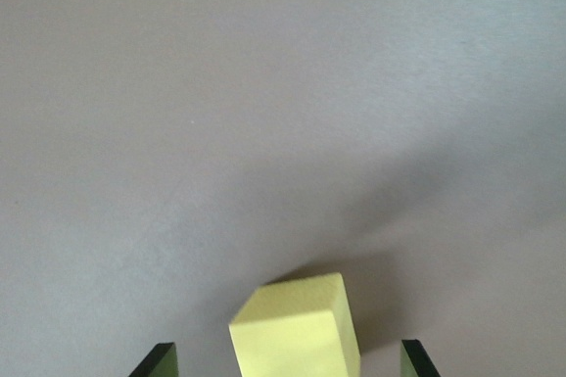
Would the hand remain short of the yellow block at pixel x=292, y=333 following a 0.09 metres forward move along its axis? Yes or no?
no
